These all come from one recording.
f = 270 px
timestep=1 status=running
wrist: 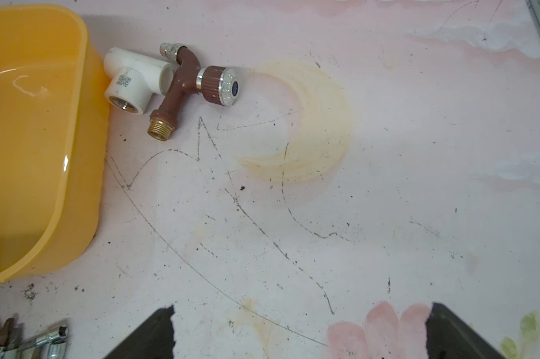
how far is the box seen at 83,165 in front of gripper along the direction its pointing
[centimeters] 14.3
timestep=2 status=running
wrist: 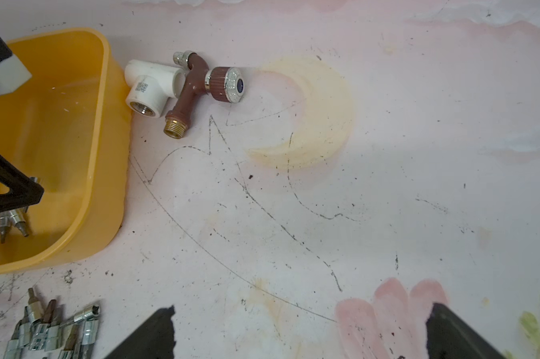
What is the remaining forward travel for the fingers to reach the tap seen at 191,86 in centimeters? 26.1
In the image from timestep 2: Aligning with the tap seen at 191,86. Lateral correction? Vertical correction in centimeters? left 12.8, up 2.6
